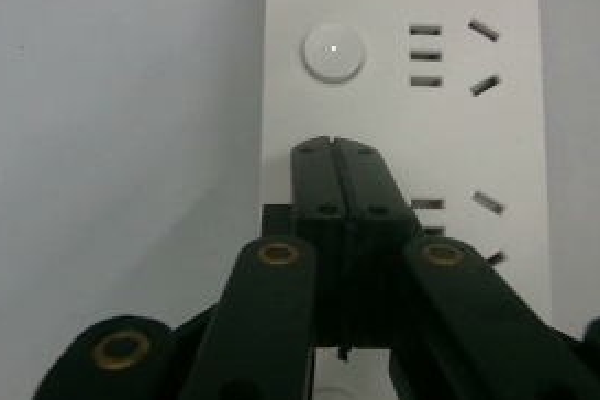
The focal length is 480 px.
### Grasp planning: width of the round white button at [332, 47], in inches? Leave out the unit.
0.6

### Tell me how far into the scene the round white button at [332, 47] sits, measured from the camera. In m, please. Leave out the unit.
0.114

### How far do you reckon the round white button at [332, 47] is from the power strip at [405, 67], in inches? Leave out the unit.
0.7

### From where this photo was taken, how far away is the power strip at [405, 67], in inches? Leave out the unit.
4.5

